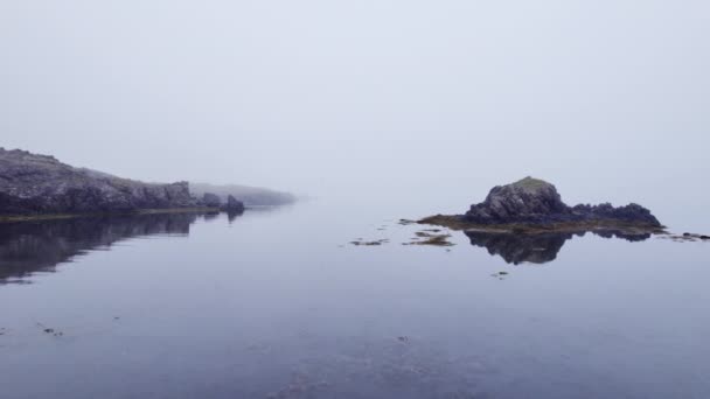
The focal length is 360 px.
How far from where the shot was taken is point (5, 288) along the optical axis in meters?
31.8

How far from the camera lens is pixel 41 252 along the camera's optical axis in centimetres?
4888

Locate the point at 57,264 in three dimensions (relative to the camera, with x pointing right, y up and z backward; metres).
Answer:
(-35.96, -7.84, -42.97)

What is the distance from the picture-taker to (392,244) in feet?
237

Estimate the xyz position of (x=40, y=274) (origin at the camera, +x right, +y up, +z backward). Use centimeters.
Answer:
(-3320, -795, -3747)

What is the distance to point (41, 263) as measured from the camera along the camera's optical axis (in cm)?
4300

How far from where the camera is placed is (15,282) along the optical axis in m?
33.8

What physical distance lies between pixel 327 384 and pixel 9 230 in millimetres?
79871

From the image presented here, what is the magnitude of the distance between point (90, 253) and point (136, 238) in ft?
58.7

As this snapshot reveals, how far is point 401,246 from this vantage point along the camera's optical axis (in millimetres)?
68938

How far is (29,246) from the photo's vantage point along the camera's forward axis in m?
52.1

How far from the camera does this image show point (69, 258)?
152 ft

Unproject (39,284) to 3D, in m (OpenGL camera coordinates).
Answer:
(-30.24, -8.10, -34.00)

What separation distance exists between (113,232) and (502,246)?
3085 inches

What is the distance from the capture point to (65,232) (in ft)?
225
